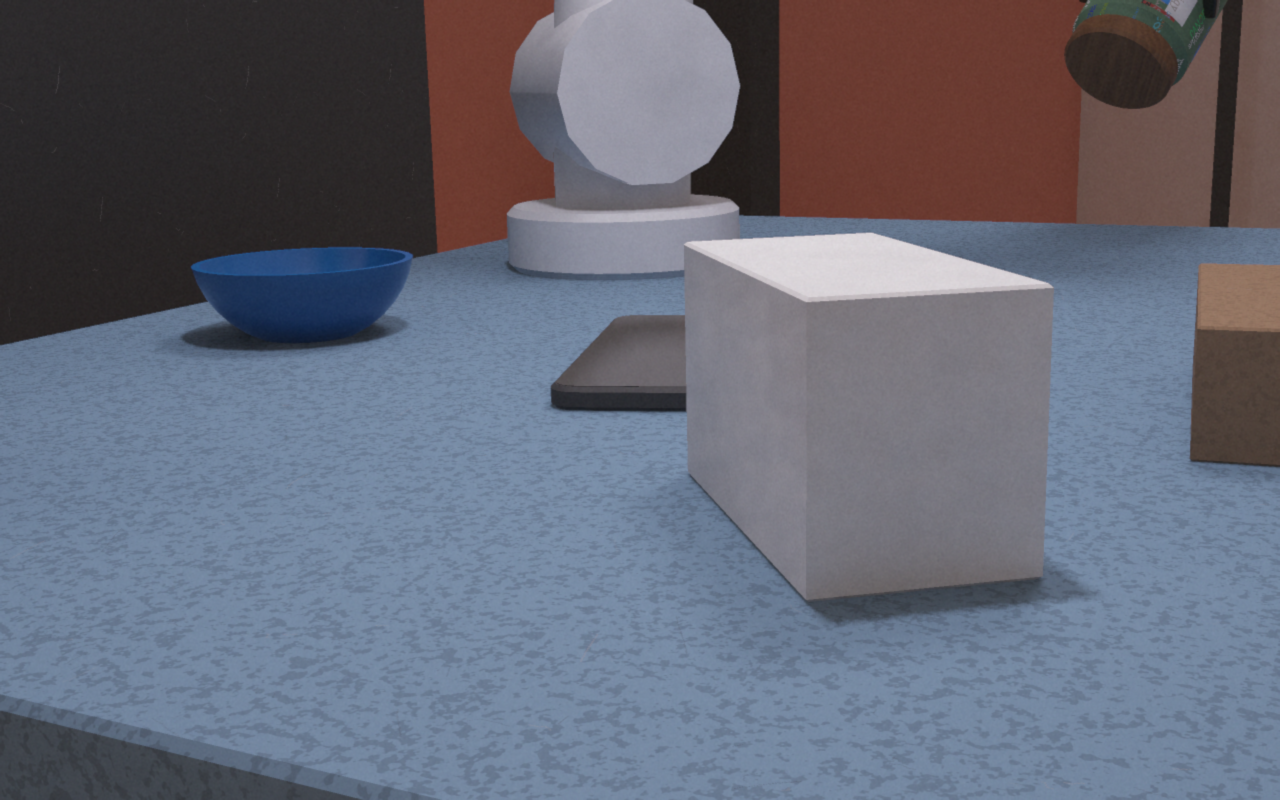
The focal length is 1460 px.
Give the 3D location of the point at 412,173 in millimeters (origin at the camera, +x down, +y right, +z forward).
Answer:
(-185, -186, 1198)

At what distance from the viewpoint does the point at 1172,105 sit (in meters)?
3.90

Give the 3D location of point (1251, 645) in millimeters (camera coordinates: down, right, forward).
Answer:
(46, 115, 276)

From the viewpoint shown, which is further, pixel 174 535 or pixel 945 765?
pixel 174 535

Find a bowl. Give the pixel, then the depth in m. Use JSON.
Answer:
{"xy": [305, 295], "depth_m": 0.587}

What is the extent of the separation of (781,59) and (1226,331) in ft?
10.72

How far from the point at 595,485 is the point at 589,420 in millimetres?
75

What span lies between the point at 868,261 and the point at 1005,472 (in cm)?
6.3

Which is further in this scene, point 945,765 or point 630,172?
point 630,172

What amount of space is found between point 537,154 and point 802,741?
305.8 centimetres

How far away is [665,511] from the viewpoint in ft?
1.21

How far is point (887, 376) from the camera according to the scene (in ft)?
0.97

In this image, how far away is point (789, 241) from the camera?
38.2 centimetres

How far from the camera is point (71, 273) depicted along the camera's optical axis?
893mm

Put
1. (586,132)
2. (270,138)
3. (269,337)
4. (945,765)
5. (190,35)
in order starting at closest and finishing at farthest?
(945,765) < (269,337) < (586,132) < (190,35) < (270,138)

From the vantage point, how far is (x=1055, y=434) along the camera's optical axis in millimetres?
435

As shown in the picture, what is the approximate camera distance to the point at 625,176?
76.9 cm

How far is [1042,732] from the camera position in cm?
24.2
